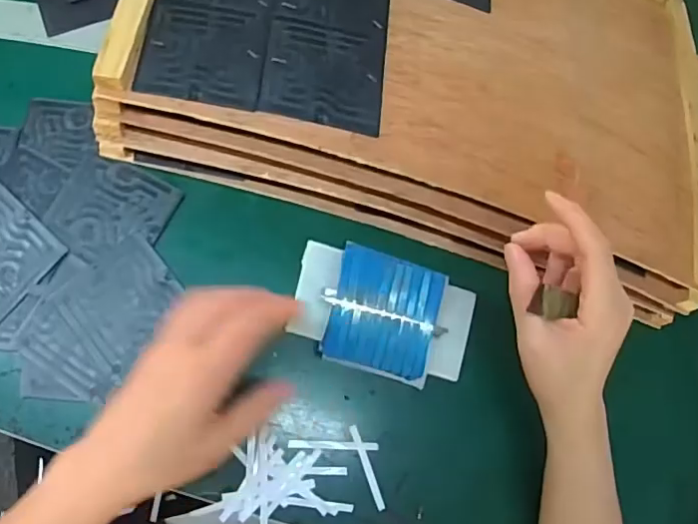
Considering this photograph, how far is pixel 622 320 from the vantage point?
0.350 metres

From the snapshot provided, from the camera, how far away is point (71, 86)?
42.1cm

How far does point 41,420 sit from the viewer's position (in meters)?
0.378

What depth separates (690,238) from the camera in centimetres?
45.5

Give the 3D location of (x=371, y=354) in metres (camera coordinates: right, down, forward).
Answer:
(0.016, 0.061, 0.412)

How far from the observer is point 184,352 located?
304 millimetres

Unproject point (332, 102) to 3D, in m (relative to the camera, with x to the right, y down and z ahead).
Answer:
(-0.006, -0.103, 0.393)

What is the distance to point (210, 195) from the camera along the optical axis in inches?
17.01

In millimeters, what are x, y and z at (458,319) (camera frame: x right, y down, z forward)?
(82, 39, 447)

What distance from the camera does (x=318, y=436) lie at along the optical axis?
1.357 ft

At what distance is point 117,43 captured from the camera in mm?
354

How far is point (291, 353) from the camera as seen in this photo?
420mm
